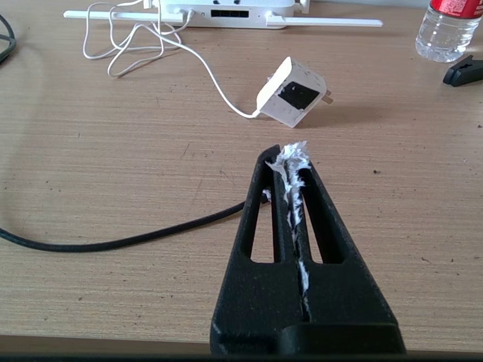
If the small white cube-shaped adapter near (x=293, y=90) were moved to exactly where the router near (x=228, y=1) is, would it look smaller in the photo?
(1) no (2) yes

2

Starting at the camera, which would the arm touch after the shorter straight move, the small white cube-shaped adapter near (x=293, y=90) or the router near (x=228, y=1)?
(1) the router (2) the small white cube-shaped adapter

2

